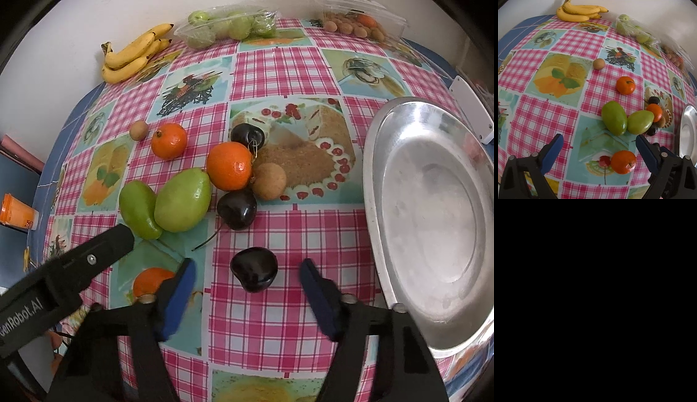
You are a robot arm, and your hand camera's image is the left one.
From the image, the width of the dark glossy cherry at (253, 273) is estimated at 1 inch.
The distance between the lens and the dark glossy cherry at (253, 273) is 4 inches.
